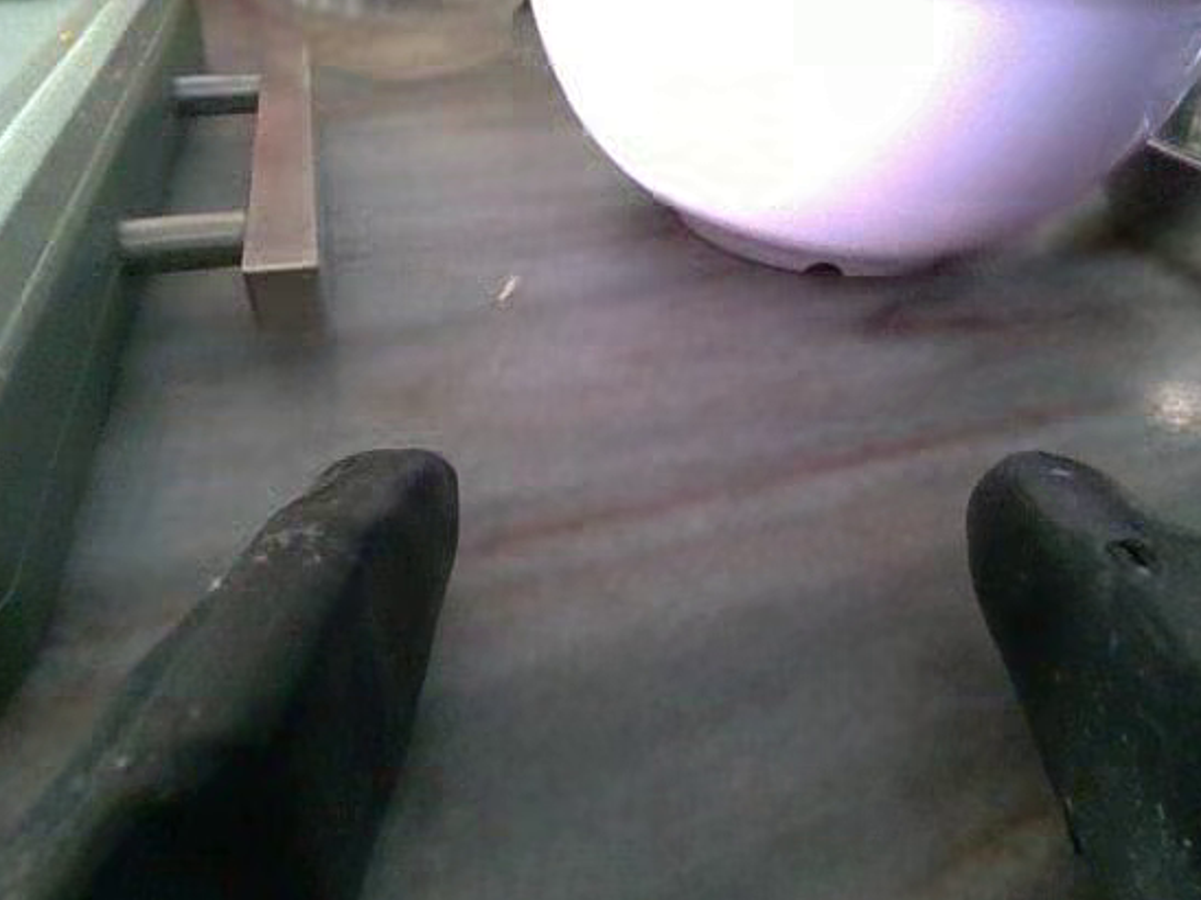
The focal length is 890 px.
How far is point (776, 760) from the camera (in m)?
0.088
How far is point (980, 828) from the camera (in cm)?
8.3
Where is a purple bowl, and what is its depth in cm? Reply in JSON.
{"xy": [875, 79], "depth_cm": 13.3}
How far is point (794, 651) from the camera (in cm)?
9.9
